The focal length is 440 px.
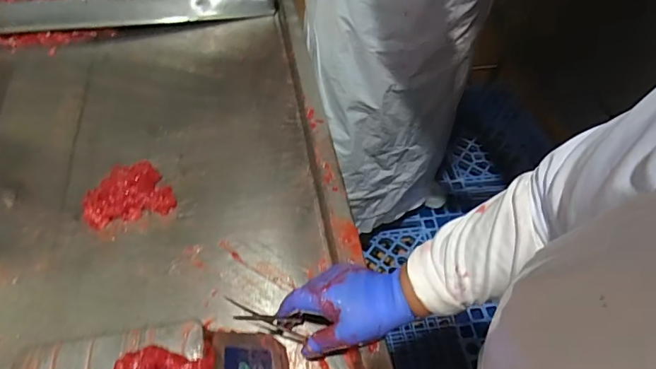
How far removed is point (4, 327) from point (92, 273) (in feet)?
0.386

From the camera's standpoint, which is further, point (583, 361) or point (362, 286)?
point (362, 286)

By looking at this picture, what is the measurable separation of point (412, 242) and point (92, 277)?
3.090 ft

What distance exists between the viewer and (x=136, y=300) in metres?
0.611

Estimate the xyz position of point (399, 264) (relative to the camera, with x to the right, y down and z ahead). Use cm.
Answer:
(21.5, 23.9, 133.4)

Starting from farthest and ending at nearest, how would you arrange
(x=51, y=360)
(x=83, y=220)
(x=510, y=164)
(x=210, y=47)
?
(x=510, y=164)
(x=210, y=47)
(x=83, y=220)
(x=51, y=360)

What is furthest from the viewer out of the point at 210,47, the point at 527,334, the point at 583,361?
the point at 210,47

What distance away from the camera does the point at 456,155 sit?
153.5 cm

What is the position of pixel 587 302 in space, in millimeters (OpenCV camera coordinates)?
(133, 61, 228)

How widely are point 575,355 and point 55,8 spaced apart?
1094mm

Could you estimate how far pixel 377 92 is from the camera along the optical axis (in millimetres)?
875

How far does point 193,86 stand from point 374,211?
58.1 centimetres

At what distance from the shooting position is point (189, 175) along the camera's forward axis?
0.720m

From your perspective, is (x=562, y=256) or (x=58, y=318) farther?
(x=58, y=318)

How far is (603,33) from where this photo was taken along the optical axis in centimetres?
115.9

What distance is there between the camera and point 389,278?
53.6cm

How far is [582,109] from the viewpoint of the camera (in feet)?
3.757

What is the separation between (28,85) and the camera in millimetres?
871

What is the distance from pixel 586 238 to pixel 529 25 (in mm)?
1181

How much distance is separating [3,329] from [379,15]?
2.350ft

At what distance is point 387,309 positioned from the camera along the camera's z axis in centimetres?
50.6

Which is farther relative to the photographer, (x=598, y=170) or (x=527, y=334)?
(x=598, y=170)

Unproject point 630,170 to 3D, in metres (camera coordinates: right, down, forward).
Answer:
(0.197, -0.009, 0.289)
